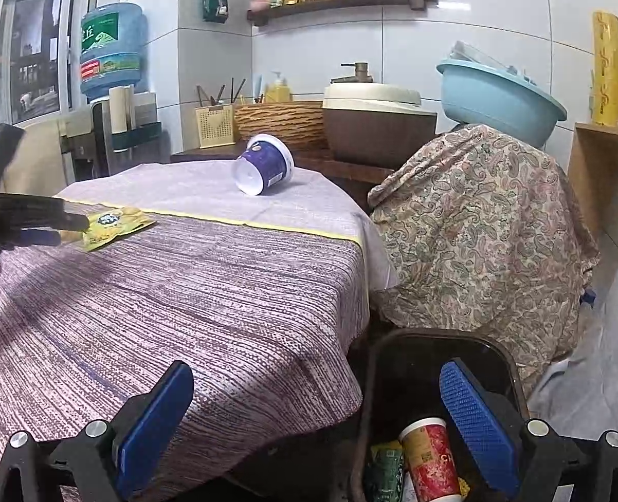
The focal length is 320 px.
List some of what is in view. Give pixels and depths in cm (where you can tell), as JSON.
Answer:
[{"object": "red paper cup", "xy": [431, 465], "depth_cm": 36.6}, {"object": "dark trash bin", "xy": [367, 404]}]

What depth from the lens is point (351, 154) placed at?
27.17 inches

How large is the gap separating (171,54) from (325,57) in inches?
22.74

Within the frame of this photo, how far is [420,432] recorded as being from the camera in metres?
0.422

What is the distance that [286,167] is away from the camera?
47.9 centimetres

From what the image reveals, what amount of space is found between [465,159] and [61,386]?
0.682 meters

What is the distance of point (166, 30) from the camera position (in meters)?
0.883

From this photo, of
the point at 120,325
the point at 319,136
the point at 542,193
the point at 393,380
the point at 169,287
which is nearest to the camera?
the point at 120,325

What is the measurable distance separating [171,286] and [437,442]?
438 millimetres

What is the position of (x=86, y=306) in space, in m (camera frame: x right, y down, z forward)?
(-0.200, 0.046, 0.230)

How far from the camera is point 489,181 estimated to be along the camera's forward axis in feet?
1.803

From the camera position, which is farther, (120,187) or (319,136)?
(319,136)

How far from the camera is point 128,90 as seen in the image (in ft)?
2.769

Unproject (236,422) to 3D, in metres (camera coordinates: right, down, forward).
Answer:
(-0.045, 0.102, 0.167)

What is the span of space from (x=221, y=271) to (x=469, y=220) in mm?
525

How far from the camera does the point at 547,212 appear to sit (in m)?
0.507

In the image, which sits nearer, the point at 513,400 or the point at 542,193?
the point at 513,400

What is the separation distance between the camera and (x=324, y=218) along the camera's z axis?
1.237 ft
